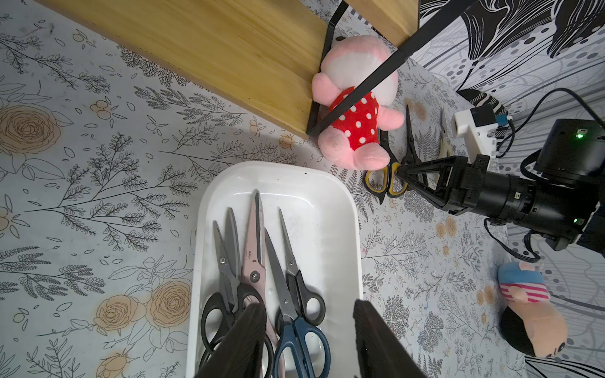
Input: Is moving up or moving down in the wrist cam view what aims the gripper at the pink plush toy near (349,146)?
Output: Up.
Input: What is the forward (approach-axis) distance from the jaw tips to the white storage box near (312,196), in centimeters?
Output: About 17.9 centimeters.
Input: Along the gripper's forward direction, how far do the fingertips have left to the pink plush toy near (349,146), in centimeters?
Output: About 20.6 centimeters.
Input: lateral offset of the white storage box near (312,196) from the gripper fingers, in centimeters?
Output: 0.7 centimeters right.
Input: lateral offset of the pink plush toy near (349,146) from the gripper fingers, in centimeters?
Output: 5.6 centimeters right.
